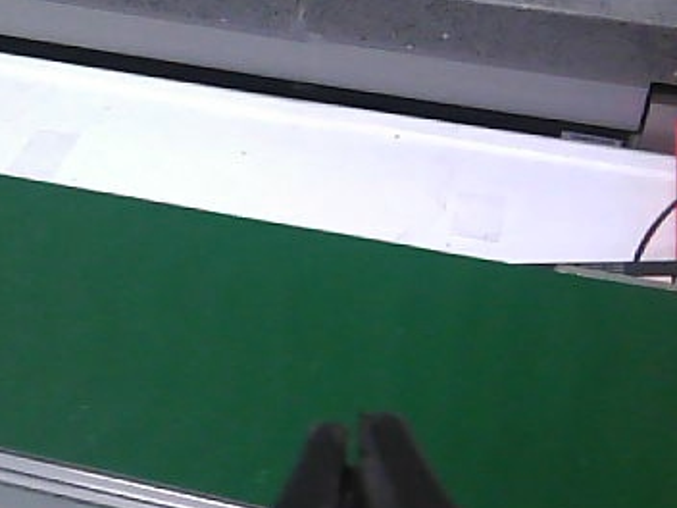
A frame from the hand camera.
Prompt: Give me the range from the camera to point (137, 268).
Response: 432 millimetres

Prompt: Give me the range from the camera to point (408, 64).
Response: 610 millimetres

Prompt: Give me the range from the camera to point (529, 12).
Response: 551 millimetres

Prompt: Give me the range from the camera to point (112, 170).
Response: 591 millimetres

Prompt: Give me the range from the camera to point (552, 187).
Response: 579 millimetres

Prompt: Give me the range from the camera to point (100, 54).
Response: 672 millimetres

